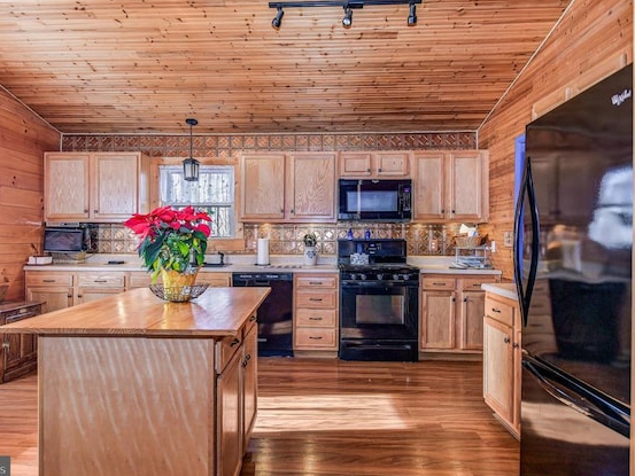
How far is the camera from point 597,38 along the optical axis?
8.63 feet

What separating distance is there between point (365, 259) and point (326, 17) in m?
2.52

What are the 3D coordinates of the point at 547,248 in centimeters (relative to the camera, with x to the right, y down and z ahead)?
(96, 4, 164)

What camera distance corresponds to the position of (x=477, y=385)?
11.1 ft

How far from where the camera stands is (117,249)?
4.58 meters

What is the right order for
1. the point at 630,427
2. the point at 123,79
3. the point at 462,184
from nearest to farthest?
1. the point at 630,427
2. the point at 123,79
3. the point at 462,184

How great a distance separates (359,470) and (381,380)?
4.57ft

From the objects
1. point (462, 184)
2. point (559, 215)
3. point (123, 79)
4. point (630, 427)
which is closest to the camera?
point (630, 427)

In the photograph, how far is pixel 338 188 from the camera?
429 cm

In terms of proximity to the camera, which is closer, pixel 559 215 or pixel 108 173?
pixel 559 215

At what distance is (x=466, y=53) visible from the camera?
3.42 metres

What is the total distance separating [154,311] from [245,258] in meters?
2.88

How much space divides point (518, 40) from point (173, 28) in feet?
9.50

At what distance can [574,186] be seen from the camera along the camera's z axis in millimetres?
1460

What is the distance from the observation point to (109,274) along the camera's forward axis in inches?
158

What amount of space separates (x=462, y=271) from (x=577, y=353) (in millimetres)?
2631

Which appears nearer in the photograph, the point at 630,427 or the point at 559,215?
the point at 630,427

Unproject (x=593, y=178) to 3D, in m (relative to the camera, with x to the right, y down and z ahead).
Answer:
(0.95, -0.21, 1.36)

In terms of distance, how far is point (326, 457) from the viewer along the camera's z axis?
2211 millimetres

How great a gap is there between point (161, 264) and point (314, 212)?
2660 millimetres

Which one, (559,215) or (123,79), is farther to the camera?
(123,79)

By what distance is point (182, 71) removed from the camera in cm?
355

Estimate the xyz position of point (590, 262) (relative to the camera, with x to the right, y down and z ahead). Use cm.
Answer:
(95, 8, 136)
